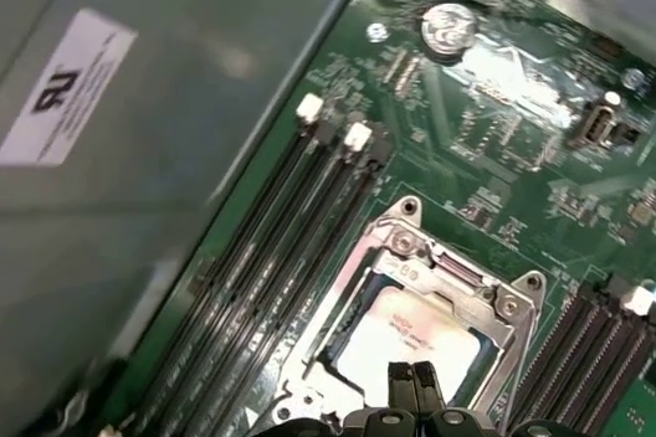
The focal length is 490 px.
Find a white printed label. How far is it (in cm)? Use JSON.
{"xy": [88, 55], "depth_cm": 8.7}
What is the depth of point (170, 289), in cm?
19.5
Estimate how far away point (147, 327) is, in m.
0.20
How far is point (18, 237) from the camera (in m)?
0.10
